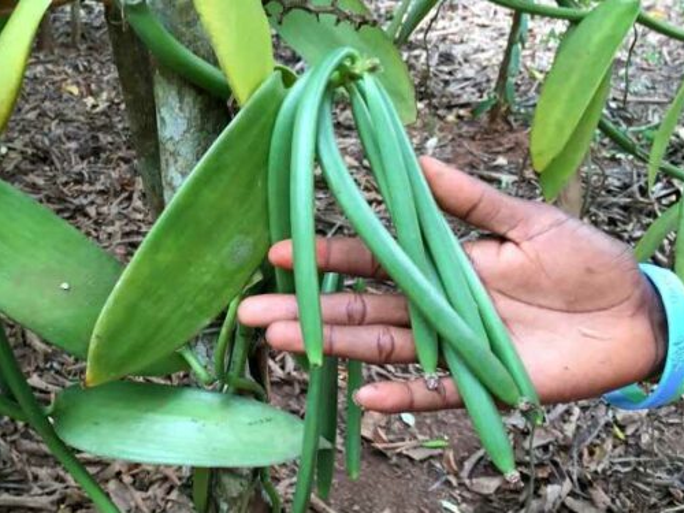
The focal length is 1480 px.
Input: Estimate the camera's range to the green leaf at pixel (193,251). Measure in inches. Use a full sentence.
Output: The photo places the green leaf at pixel (193,251) at a depth of 22.9 inches.
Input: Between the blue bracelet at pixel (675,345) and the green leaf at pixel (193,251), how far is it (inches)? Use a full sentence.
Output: A string stretched from the green leaf at pixel (193,251) to the blue bracelet at pixel (675,345) would measure 10.9 inches.
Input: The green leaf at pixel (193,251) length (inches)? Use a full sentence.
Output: At full length, the green leaf at pixel (193,251) measures close to 5.5 inches.
